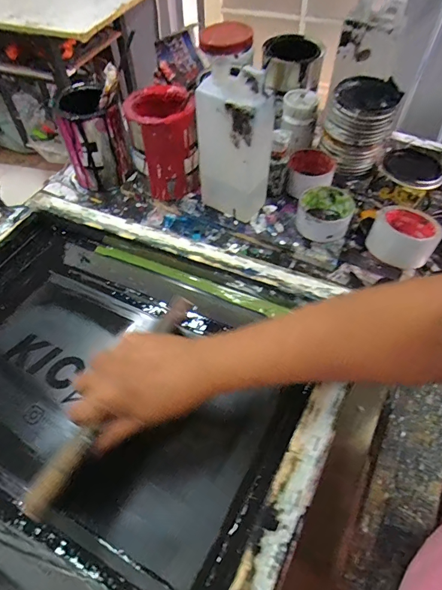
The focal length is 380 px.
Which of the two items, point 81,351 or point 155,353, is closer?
point 155,353

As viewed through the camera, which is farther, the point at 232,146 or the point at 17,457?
the point at 232,146

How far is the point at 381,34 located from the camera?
602 millimetres

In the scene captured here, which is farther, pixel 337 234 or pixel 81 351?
pixel 337 234

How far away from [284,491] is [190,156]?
504 mm

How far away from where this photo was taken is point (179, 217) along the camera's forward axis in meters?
0.652

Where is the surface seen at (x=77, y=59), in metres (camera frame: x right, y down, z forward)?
(-0.576, -0.945, 1.524)

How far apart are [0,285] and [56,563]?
36.8 cm

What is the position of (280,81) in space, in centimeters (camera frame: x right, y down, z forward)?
(10.6, -37.8, 67.3)

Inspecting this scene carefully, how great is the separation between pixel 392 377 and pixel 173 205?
0.467m

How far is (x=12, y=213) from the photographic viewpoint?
0.603m

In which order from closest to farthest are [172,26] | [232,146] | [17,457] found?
[17,457], [232,146], [172,26]

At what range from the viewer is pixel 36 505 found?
307 mm

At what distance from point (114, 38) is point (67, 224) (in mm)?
1514

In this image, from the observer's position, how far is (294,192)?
647 millimetres

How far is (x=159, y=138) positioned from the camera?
56.9 centimetres

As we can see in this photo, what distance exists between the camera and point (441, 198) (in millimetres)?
670

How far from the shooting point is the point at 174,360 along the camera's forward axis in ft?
1.133

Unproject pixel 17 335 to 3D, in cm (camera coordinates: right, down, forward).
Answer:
(-26.9, 5.3, 50.1)

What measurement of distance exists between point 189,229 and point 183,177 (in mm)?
86

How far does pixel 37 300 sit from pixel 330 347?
414 millimetres

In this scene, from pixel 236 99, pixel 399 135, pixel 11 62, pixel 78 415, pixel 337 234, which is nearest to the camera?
pixel 78 415

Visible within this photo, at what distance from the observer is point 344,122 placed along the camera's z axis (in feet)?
1.953
